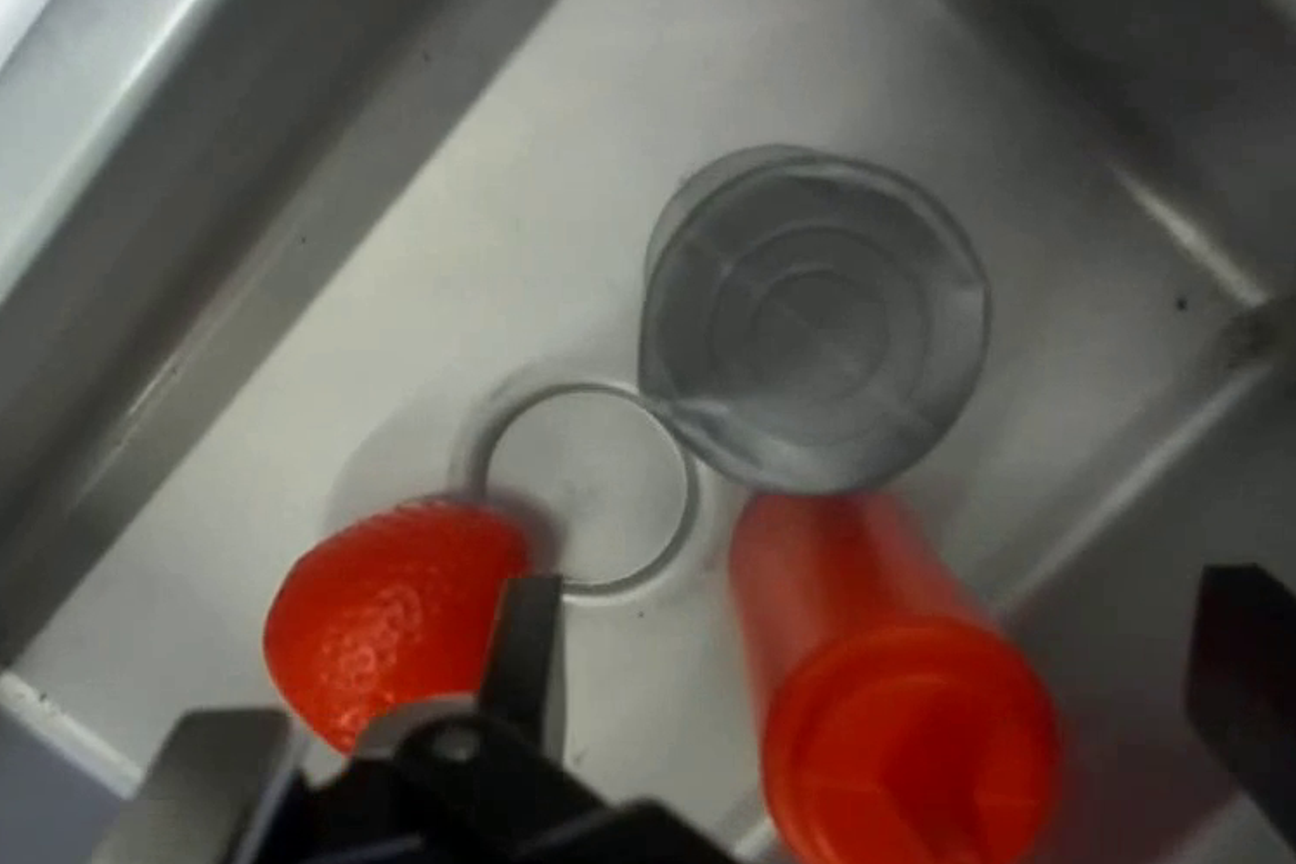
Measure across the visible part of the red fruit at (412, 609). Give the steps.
Physical size ≈ 4.6 cm
Edge pixels: (271, 677), (529, 553)
Size in the image = sqrt((529 - 271)^2 + (677 - 553)^2) = 286 px
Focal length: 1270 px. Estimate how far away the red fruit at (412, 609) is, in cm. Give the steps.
Depth = focal length * physical size / size in the image = 1270 * 4.6 / 286 = 20.4 cm
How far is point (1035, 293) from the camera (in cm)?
21.1
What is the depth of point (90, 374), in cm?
20.4
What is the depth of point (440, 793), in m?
0.109
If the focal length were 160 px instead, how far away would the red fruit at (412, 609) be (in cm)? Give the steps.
Depth = focal length * physical size / size in the image = 160 * 4.6 / 286 = 2.6 cm
